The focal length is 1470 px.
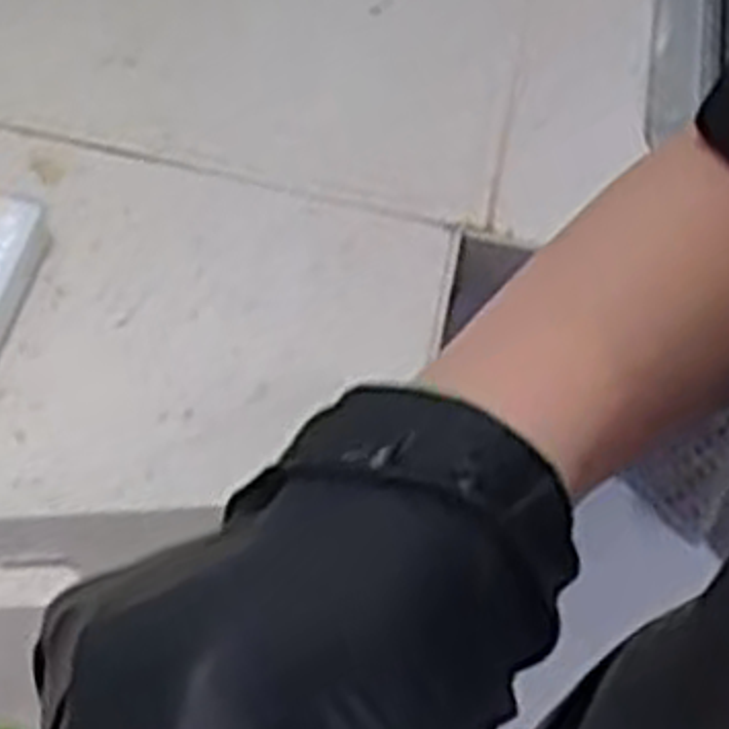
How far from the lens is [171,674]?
9.17 inches

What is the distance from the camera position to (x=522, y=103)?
75.1 centimetres

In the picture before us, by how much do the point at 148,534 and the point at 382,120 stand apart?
262 millimetres

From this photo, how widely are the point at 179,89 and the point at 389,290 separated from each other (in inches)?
6.23

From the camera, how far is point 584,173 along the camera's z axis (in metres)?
0.737

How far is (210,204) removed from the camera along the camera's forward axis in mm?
680

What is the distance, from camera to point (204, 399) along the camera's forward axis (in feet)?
2.025

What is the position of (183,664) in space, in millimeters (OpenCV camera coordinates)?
(-29, 48, 235)

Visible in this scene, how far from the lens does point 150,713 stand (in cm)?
22.9

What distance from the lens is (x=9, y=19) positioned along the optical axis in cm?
73.4

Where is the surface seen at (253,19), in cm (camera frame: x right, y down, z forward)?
(-5.8, -18.0, 75.7)

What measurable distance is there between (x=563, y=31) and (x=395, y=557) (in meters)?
0.569

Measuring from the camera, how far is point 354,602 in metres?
0.256

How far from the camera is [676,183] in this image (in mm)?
389

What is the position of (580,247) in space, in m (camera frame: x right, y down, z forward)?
(0.053, -0.029, 0.373)
